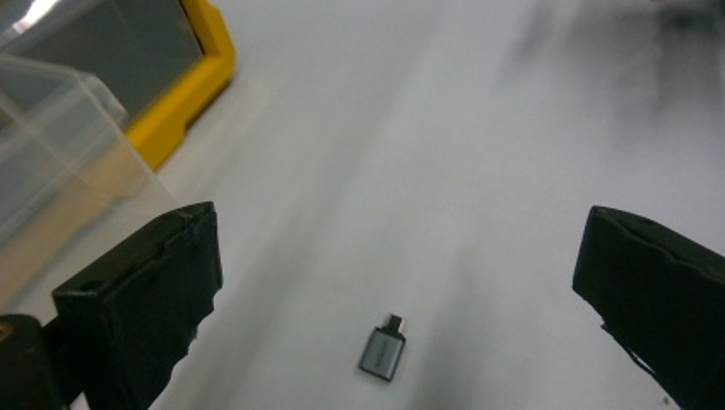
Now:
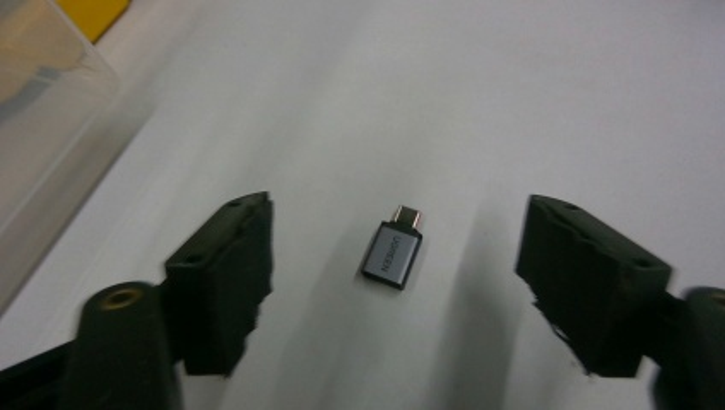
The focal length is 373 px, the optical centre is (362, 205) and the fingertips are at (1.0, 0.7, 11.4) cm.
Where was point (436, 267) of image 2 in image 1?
[418, 364]
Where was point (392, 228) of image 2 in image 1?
[382, 333]
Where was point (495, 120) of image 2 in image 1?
[463, 243]
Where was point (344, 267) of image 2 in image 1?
[346, 362]
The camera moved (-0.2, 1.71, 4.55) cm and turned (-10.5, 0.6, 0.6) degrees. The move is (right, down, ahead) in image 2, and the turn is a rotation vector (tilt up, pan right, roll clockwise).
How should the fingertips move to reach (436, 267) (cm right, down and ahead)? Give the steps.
In image 1: (418, 364)
Lens distortion: small
Corrected for the turn = (418, 364) rotated by (10.5, -0.6, -0.6) degrees = (412, 288)
Parallax in x = 412 − 436 = -24 px
Pixels from centre = 412 − 362 = 50 px
Depth = (focal length × move right − pixels from centre × move ahead) / parallax = (373 × (-0.2) − 50 × 4.55) / (-24) = (-74.6 − 227.5) / (-24) = -302.1 / (-24) = 12.6 cm
Right of the camera = (x − centre x) × depth / focal length = (436 − 362) × 12.6 / 373 = 2.5 cm
Down from the camera = (y − centre y) × depth / focal length = (267 − 205) × 12.6 / 373 = 2.1 cm
Offset = (right, down, depth) − fingertips = (2.5, 2.1, 12.6) − (1.0, 0.7, 11.4) = (1.5, 1.4, 1.2) cm
If I closed now, would that point be between the fingertips? maybe
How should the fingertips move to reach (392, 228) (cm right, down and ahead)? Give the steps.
In image 1: (382, 333)
Lens distortion: small
Corrected for the turn = (382, 333) rotated by (10.5, -0.6, -0.6) degrees = (378, 260)
Parallax in y = 260 − 228 = 32 px
Pixels from centre = 260 − 205 = 55 px
Depth = (focal length × move down − pixels from centre × move ahead) / parallax = (373 × 1.71 − 55 × 4.55) / 32 = (637.83 − 250.25) / 32 = 387.58 / 32 = 12.1 cm
Right of the camera = (x − centre x) × depth / focal length = (392 − 362) × 12.1 / 373 = 1.0 cm
Down from the camera = (y − centre y) × depth / focal length = (228 − 205) × 12.1 / 373 = 0.7 cm
Offset = (right, down, depth) − fingertips = (1.0, 0.7, 12.1) − (1.0, 0.7, 11.4) = (0.0, 0.0, 0.7) cm
If I closed now, would that point be between the fingertips? maybe
